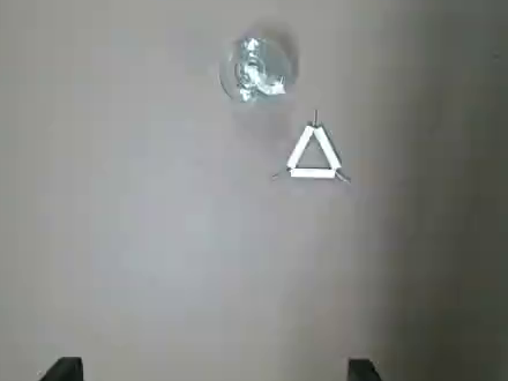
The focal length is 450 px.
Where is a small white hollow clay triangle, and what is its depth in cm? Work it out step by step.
Position in the image: (313, 129)
Opposite edges: (287, 168), (332, 146)
Size in pixels = √((332 - 287)² + (168 - 146)²) = 50 px
Actual size ≈ 6.2 cm
Distance = focal length × actual size / size in pixels = 450 × 6.2 / 50 = 55.8 cm
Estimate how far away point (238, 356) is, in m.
0.649
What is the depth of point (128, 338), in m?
0.660
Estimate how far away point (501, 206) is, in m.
0.559
